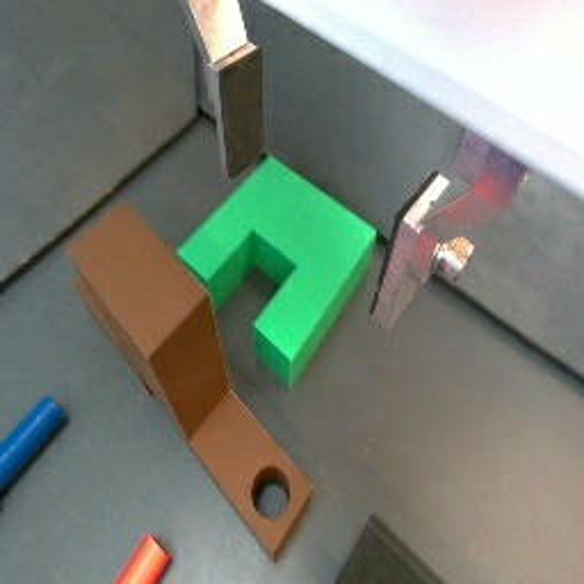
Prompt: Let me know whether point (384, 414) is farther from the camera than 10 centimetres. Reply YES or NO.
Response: YES

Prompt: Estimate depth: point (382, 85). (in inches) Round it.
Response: 11 inches

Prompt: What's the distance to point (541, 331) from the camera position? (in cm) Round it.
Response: 24 centimetres

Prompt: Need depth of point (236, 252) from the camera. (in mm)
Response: 249 millimetres

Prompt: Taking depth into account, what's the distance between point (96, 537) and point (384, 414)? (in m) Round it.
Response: 0.17 metres

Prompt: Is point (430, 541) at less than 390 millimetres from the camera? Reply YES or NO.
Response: YES

